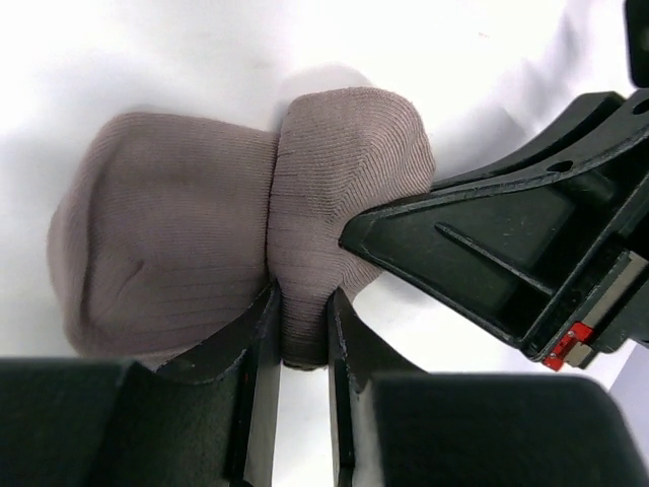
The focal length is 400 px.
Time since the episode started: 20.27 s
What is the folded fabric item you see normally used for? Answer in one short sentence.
It is worn on the foot to keep it warm and comfortable.
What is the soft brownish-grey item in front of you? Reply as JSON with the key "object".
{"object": "sock"}
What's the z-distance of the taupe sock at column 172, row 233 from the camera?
0.130 m
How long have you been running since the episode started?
20.27 seconds
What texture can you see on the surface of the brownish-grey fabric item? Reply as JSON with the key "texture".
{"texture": "fine ribbed lines"}
